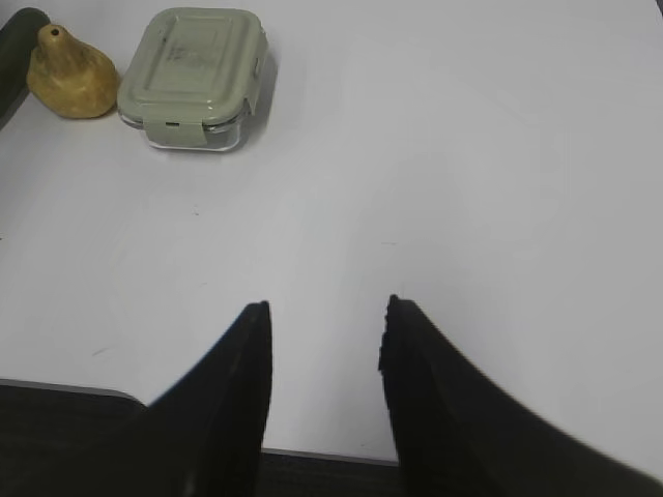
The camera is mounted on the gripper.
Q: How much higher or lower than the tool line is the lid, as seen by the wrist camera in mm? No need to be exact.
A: up 16 millimeters
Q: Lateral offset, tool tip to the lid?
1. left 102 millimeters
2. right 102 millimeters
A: 1
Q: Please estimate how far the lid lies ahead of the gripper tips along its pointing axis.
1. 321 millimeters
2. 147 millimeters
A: 1
